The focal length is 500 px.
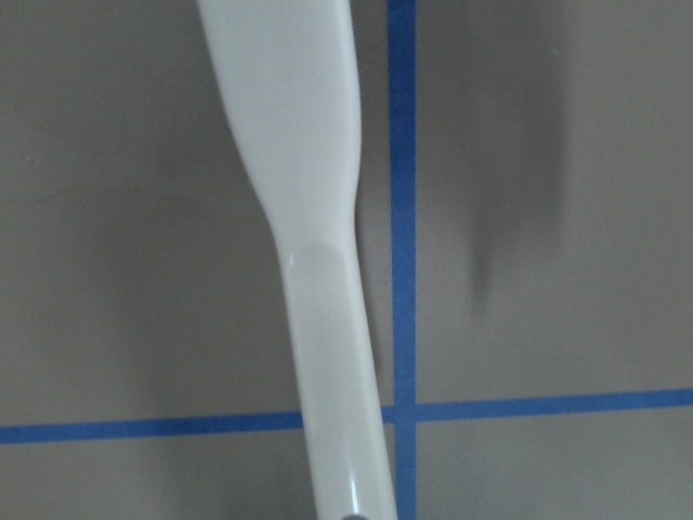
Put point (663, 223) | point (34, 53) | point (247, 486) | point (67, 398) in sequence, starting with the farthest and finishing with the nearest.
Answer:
point (247, 486) → point (67, 398) → point (663, 223) → point (34, 53)

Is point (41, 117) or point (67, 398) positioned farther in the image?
point (67, 398)

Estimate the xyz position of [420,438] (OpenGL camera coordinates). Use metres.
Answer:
(0.036, -0.088, -0.244)

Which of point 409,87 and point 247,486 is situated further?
point 247,486

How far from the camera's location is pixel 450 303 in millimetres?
219

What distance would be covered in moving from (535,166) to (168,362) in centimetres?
17.9

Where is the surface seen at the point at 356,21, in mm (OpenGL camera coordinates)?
(3, 85, -179)

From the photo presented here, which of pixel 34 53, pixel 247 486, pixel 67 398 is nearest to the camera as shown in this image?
pixel 34 53

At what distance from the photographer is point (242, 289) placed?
21.5 centimetres

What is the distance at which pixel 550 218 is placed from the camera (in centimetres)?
20.6

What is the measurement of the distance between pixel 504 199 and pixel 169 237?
13.7 centimetres

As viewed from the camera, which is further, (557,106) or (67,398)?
(67,398)

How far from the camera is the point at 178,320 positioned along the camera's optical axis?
0.718ft

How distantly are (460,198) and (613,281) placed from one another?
7.9 cm

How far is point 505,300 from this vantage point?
219 mm

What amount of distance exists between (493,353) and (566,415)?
0.053m

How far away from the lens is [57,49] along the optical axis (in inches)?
7.07

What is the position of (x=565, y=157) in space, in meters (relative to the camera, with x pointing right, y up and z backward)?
(0.086, 0.040, -0.197)

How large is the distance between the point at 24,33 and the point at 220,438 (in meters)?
0.187

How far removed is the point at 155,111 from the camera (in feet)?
0.616

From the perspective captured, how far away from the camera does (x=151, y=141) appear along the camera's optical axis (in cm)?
19.2

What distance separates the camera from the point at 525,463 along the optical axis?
0.824 feet

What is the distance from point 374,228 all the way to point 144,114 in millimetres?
98
